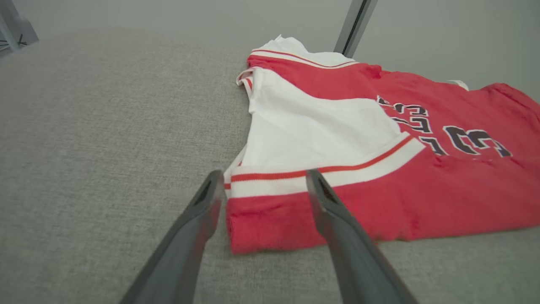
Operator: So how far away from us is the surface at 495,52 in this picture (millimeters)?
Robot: about 608 mm
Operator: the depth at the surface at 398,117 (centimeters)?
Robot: about 20.7 cm
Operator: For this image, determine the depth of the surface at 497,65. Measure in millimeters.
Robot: about 635 mm
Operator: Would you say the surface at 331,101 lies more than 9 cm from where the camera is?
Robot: yes
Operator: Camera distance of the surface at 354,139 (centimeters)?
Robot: about 16.7 cm
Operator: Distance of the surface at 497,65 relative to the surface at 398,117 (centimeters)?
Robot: about 80.2 cm
